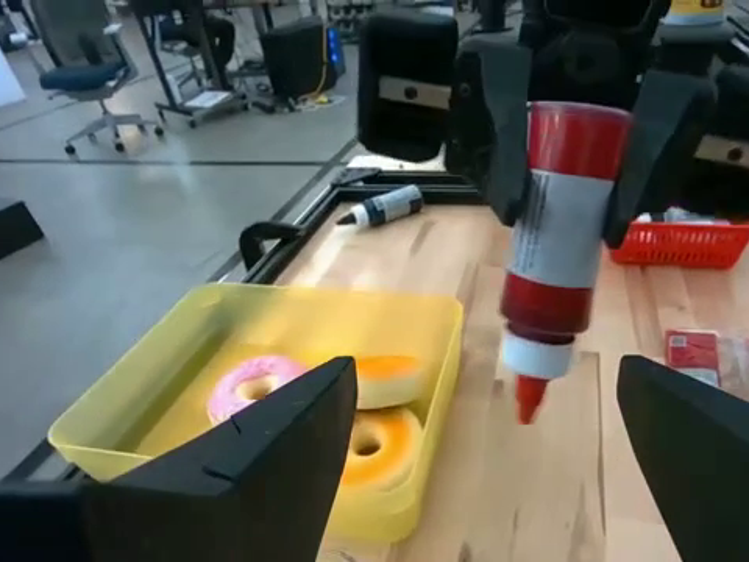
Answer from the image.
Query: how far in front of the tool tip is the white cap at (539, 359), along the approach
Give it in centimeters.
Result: 6.5 centimeters more.
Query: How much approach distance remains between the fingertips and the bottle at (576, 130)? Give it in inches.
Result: 2.6 inches in the pointing direction.
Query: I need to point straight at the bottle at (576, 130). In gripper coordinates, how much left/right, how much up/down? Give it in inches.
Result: In the end effector's frame, pointing the fingers straight at the bottle at (576, 130) calls for a shift of 1.2 inches right and 1.9 inches up.
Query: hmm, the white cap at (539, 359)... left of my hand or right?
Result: That's right.
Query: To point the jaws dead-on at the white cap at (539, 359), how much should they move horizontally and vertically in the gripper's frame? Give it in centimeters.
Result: Aligning the claw with the white cap at (539, 359) in the end effector's frame takes 2.3 centimeters right and 3.1 centimeters down.
